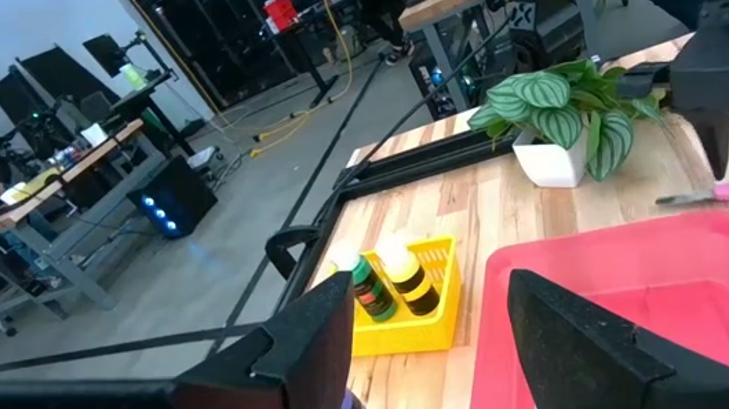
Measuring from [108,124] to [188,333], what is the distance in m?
2.05

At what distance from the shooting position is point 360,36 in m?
5.06

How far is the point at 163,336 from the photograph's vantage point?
257.8 centimetres

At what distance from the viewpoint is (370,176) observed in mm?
768

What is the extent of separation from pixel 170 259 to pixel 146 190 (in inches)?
21.73

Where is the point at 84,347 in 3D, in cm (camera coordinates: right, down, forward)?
(-180.6, 93.0, 297.9)

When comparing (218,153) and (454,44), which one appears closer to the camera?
(454,44)

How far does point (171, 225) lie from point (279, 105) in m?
2.26

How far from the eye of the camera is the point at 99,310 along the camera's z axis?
130.95 inches

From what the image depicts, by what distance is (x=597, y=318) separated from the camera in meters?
0.07

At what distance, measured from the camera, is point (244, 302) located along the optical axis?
2.34m

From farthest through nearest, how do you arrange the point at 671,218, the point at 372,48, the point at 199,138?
1. the point at 199,138
2. the point at 372,48
3. the point at 671,218

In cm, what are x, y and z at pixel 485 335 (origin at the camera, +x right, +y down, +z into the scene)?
(9.4, 10.1, 33.6)

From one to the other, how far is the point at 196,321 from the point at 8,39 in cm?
379.5

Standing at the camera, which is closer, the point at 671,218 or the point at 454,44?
the point at 671,218

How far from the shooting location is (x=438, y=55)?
1.91 m

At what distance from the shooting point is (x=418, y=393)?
0.40 metres

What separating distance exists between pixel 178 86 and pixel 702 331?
5854mm

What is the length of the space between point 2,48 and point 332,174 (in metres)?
3.61

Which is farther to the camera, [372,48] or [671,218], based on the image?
[372,48]

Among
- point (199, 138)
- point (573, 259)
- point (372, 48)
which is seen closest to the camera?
point (573, 259)

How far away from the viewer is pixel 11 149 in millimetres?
3545

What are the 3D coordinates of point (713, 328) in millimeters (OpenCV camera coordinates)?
(257, 91, 306)
